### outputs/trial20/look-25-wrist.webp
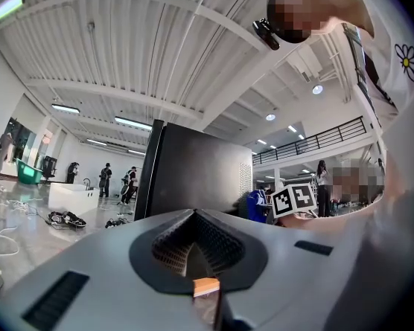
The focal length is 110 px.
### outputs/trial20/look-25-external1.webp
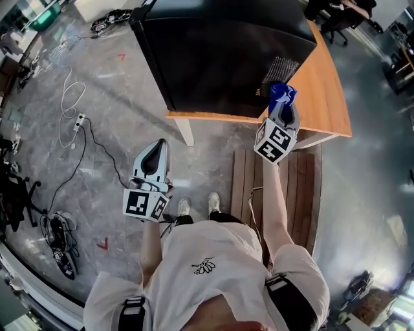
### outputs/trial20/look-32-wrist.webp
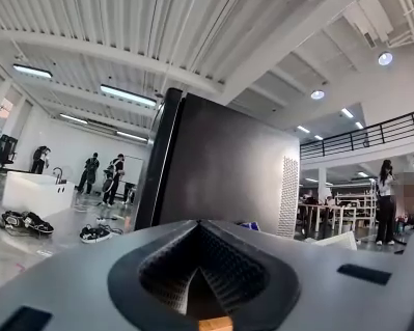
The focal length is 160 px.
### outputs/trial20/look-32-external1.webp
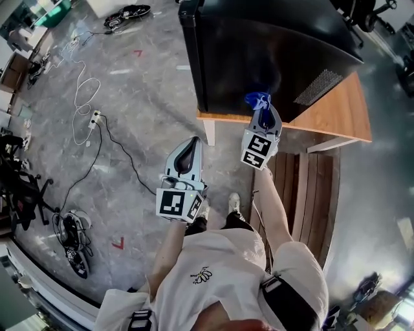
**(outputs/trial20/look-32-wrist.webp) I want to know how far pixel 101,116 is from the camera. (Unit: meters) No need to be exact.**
Approx. 4.23 m

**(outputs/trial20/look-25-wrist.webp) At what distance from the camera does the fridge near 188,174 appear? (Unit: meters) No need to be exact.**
Approx. 0.32 m

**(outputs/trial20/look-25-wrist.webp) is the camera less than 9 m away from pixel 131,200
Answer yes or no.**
Yes

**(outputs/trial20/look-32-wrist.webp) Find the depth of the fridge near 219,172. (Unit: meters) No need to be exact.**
Approx. 0.32 m

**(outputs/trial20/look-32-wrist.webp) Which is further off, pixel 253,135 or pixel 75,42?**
Pixel 75,42

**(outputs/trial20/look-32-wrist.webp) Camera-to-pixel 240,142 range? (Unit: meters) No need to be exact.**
Approx. 0.35 m

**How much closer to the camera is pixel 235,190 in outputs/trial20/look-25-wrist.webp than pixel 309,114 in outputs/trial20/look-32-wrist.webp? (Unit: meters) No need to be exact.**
3.52 m

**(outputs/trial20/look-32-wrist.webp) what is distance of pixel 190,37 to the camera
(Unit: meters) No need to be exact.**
Approx. 1.69 m

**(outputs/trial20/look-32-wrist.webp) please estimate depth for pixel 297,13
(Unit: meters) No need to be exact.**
Approx. 1.05 m

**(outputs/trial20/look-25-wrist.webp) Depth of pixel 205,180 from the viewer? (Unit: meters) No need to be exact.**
Approx. 0.34 m

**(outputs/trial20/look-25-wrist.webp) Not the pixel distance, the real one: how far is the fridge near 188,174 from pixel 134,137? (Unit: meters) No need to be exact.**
Approx. 4.79 m

